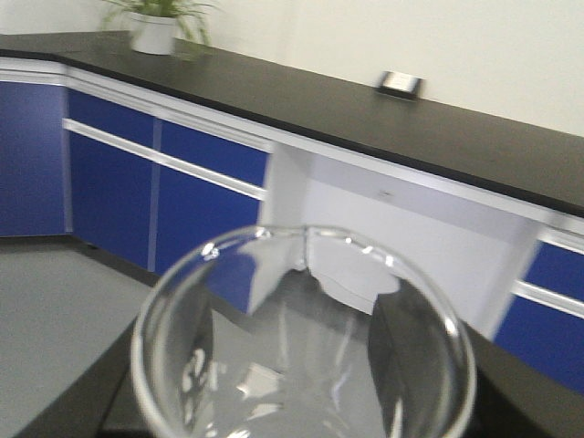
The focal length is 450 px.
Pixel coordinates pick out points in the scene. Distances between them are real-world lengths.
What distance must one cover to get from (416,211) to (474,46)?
24.17 inches

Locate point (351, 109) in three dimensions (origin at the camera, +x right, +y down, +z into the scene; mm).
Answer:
(184, -288, 1378)

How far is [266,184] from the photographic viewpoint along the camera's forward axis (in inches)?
50.54

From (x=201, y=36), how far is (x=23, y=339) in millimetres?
1311

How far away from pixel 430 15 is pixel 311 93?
51.8 centimetres

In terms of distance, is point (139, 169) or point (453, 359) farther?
point (139, 169)

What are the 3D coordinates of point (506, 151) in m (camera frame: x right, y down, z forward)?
(0.577, -0.143, 1.221)

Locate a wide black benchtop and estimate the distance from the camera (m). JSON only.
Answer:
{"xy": [301, 101], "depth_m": 1.375}

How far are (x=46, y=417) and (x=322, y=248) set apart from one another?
0.064 m

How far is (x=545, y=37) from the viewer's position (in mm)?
1465

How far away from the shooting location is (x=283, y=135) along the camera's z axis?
3.885ft

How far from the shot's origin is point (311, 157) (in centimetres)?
153.9

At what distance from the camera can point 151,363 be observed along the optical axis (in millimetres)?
84

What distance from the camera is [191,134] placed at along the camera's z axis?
1.341 metres

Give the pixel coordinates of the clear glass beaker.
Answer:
(301, 338)

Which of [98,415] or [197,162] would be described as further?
[197,162]

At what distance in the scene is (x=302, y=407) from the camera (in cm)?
10.8

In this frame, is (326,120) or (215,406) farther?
(326,120)

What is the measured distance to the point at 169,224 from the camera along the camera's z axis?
149.8 cm

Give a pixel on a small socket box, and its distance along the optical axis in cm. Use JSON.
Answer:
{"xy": [401, 84], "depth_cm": 165.4}
